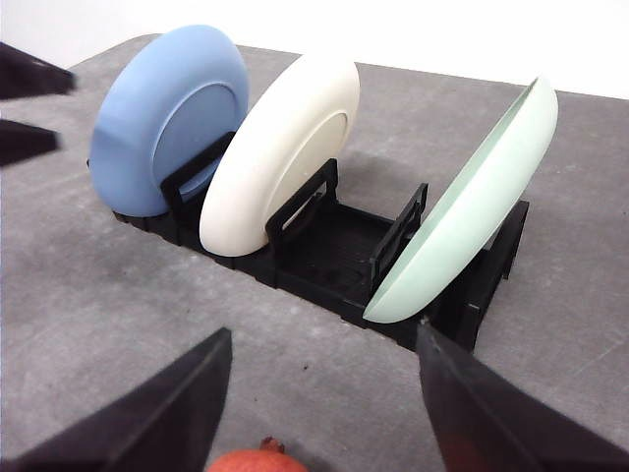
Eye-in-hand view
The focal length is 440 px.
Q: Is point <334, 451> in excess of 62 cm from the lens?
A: no
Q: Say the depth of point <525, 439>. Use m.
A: 0.07 m
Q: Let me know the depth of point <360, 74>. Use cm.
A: 73 cm
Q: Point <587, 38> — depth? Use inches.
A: 23 in
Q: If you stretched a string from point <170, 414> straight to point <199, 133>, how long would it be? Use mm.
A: 380 mm
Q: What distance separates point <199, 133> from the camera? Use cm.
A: 43 cm
